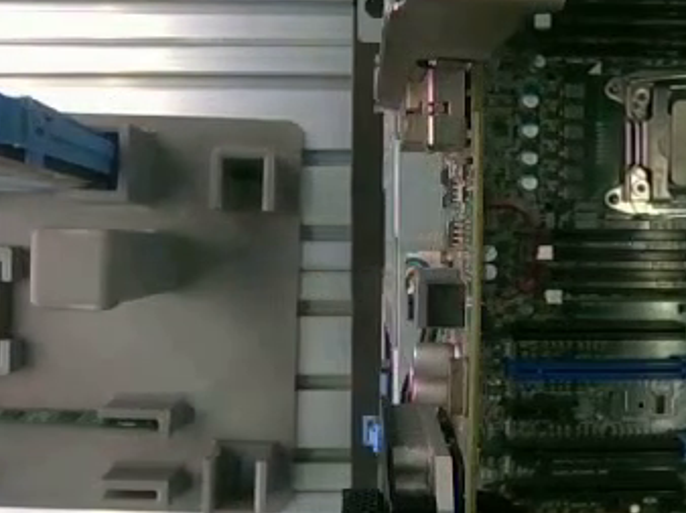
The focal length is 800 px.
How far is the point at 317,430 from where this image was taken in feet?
1.40

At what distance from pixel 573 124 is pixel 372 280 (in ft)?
0.42

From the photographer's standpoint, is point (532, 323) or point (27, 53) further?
point (27, 53)

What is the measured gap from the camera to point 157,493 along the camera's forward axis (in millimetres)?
409

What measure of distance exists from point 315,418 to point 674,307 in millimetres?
196

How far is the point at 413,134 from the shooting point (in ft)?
0.47

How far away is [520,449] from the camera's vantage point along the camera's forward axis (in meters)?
0.41

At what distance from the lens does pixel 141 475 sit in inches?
16.08

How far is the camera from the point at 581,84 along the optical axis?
0.40 meters

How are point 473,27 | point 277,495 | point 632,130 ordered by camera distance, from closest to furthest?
1. point 473,27
2. point 632,130
3. point 277,495

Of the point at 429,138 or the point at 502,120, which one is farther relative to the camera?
the point at 502,120

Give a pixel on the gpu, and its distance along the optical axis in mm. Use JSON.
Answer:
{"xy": [439, 503], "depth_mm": 129}

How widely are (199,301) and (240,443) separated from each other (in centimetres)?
7.7

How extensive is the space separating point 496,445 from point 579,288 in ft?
0.30

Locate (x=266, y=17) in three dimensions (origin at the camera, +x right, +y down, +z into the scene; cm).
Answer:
(-4.0, -12.6, 42.7)

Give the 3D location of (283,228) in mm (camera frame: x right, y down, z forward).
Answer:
(-31, -15, 422)

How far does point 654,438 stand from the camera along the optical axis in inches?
15.84

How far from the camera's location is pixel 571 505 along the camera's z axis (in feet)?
1.33
